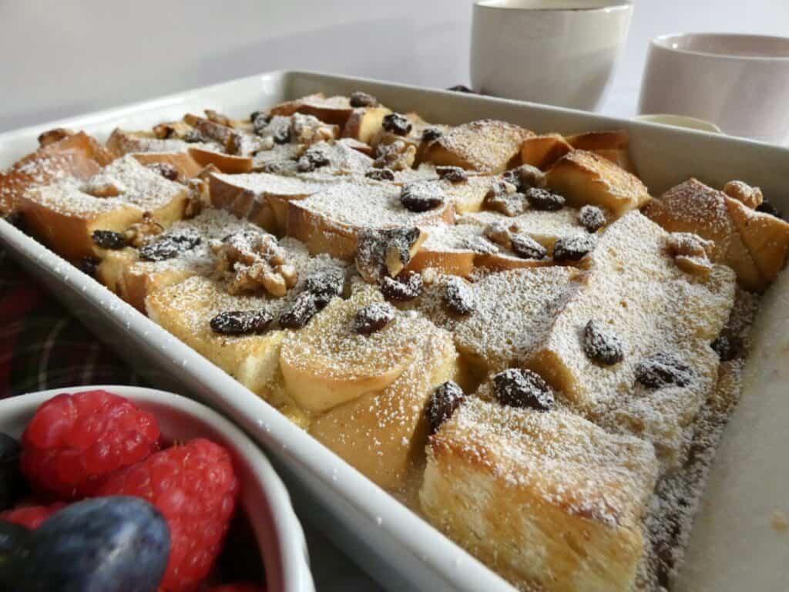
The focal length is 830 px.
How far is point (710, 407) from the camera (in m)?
0.202
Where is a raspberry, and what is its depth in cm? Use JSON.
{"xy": [85, 442], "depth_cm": 16.0}
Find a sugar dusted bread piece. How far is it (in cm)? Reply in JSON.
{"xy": [642, 332], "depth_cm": 21.3}
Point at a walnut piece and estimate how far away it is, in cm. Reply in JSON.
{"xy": [253, 264], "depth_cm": 22.3}
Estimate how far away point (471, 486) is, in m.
0.170
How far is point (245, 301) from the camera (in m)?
0.221
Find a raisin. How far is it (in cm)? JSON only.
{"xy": [241, 322], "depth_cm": 20.7}
